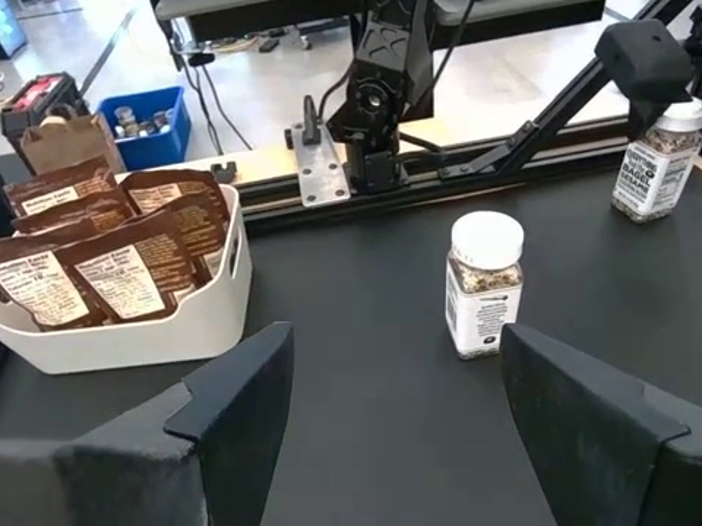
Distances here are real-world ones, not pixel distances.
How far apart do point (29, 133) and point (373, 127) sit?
1949 mm

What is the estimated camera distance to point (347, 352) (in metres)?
0.375

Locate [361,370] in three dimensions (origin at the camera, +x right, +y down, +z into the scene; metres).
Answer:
(0.009, 0.082, 0.362)

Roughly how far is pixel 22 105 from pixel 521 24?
6.970 feet

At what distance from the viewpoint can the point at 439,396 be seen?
1.108 feet

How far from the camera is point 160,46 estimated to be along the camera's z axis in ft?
11.524

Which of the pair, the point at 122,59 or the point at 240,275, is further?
the point at 122,59

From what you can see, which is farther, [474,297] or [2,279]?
[2,279]

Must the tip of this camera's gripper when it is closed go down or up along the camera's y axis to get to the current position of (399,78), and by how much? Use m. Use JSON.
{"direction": "up", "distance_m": 0.175}

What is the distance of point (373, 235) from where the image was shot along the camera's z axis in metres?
0.474

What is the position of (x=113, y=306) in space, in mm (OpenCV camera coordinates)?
(-178, 32, 356)

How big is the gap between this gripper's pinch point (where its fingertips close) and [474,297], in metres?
0.213

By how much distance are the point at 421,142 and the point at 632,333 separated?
11.66 inches

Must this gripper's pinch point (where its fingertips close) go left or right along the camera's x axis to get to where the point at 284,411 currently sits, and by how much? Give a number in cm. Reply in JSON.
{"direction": "left", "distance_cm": 2.4}

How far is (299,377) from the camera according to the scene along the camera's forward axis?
36.3 centimetres

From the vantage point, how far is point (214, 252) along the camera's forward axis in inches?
15.23

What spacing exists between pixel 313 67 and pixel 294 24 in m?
2.535

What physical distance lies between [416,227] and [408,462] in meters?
0.239

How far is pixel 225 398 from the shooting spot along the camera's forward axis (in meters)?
0.069

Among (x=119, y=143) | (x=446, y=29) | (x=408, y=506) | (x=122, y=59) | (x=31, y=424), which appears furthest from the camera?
(x=122, y=59)

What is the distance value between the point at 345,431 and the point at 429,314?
121 millimetres

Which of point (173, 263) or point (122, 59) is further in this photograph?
point (122, 59)

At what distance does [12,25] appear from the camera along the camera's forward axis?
12.568 ft

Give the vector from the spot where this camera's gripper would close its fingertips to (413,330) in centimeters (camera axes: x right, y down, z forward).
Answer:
(3.9, 3.5, 27.4)

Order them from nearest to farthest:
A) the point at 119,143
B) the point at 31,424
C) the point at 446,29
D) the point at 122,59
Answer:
1. the point at 31,424
2. the point at 446,29
3. the point at 119,143
4. the point at 122,59

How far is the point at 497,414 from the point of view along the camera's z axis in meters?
0.322

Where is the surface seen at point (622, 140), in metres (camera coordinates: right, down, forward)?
(0.305, -0.137, 0.527)
